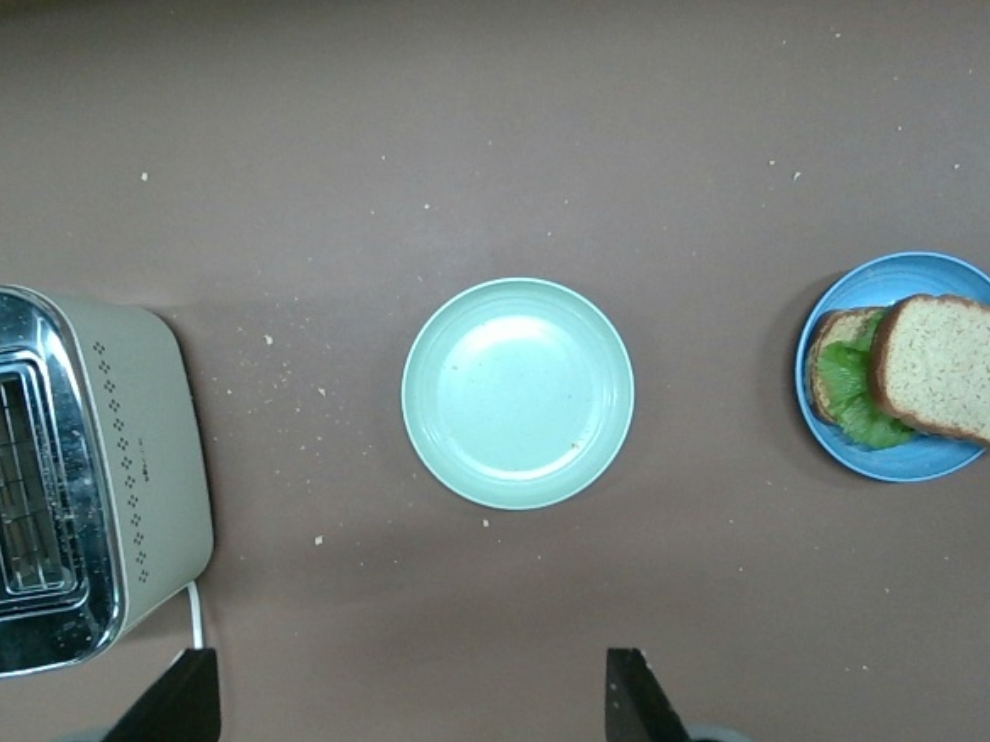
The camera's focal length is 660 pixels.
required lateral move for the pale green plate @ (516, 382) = right
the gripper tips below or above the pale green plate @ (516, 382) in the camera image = below
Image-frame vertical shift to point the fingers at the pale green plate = up
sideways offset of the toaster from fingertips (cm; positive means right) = -24
